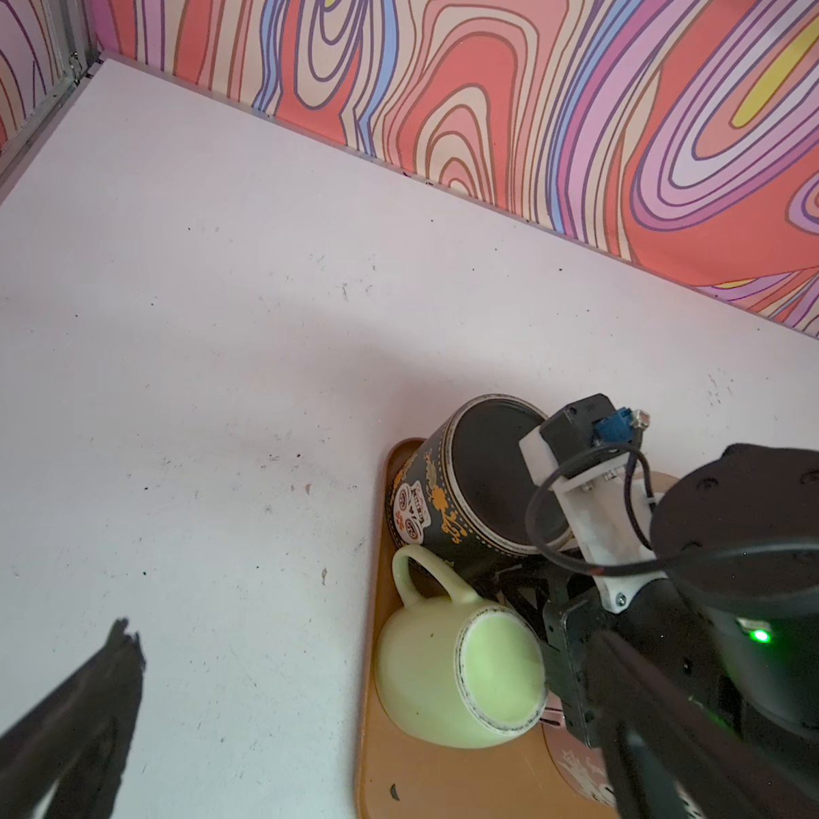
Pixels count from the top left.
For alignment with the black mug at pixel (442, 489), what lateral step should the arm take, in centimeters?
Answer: right: 5.2 centimeters
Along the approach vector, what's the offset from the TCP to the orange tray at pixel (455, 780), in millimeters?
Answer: approximately 105 millimeters
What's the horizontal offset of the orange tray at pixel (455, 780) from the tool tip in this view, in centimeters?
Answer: right: 6.3 centimeters
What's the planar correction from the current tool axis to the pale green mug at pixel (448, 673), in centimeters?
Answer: right: 4.6 centimeters, then down: 14.1 centimeters
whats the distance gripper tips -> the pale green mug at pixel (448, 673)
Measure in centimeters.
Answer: approximately 17.6 centimeters
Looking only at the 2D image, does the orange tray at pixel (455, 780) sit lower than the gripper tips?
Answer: yes
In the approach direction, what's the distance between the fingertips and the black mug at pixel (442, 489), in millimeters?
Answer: approximately 176 millimeters
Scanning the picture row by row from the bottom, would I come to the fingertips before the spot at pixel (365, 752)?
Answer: no
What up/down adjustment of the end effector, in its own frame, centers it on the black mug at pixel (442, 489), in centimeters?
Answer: down: 9.1 centimeters
